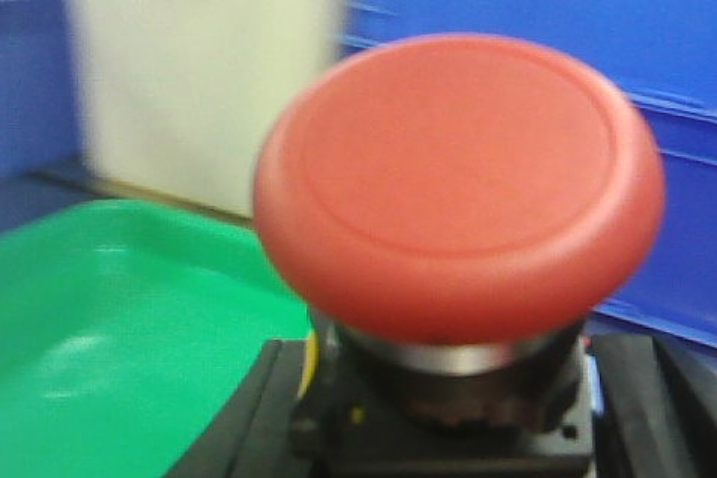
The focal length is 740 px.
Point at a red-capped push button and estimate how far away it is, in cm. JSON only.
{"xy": [460, 187], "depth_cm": 7.8}
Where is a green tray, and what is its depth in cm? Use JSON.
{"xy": [133, 310], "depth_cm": 48.6}
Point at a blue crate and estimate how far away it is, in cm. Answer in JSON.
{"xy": [30, 80], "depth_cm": 64.6}
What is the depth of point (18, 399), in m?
0.399
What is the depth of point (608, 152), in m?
0.081
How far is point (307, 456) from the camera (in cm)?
8.8
